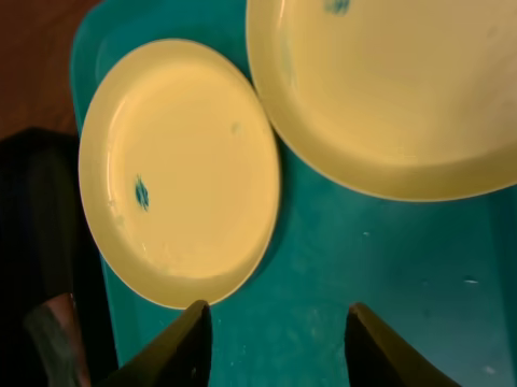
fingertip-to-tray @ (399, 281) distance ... 0.124 metres
